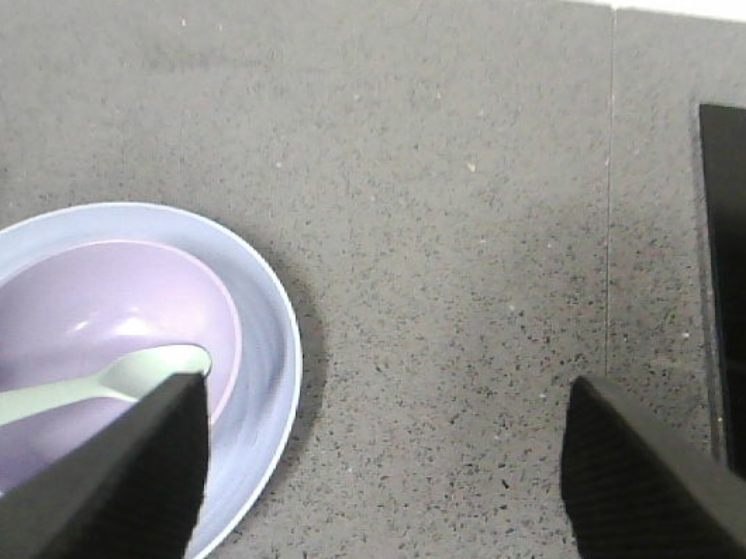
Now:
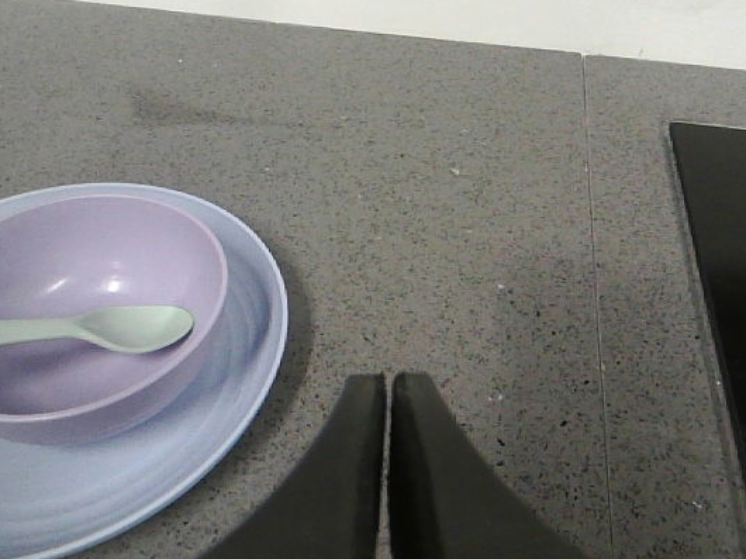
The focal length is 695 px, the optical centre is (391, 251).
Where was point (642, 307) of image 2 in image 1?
[651, 332]
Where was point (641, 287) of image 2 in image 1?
[652, 308]
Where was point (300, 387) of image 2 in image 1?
[315, 424]
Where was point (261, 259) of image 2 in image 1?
[270, 288]
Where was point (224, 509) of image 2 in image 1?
[247, 552]
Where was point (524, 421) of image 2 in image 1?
[528, 462]
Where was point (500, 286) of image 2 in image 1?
[511, 308]
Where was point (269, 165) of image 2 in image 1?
[280, 160]
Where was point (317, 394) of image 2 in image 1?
[331, 431]
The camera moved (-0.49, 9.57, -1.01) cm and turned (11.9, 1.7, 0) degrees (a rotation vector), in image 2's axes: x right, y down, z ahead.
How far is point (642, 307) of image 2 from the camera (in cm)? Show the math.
In image 1: (651, 332)
Lens distortion: small
Without the rotation = (651, 332) rotated by (-11.9, -1.7, 0) degrees = (639, 482)
Shift in y = 482 - 307 = 175 px
Pixels from centre = 482 - 251 = 231 px
Depth = (focal length × move down - pixels from centre × move ahead) / shift = (695 × 9.57 - 231 × (-1.01)) / 175 = (6651.15 - (-233.31)) / 175 = 6884.46 / 175 = 39.3 cm
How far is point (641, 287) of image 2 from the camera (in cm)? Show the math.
In image 1: (652, 308)
Lens distortion: small
Without the rotation = (652, 308) rotated by (-11.9, -1.7, 0) degrees = (638, 457)
Shift in y = 457 - 287 = 170 px
Pixels from centre = 457 - 251 = 206 px
Depth = (focal length × move down - pixels from centre × move ahead) / shift = (695 × 9.57 - 206 × (-1.01)) / 170 = (6651.15 - (-208.06)) / 170 = 6859.21 / 170 = 40.3 cm
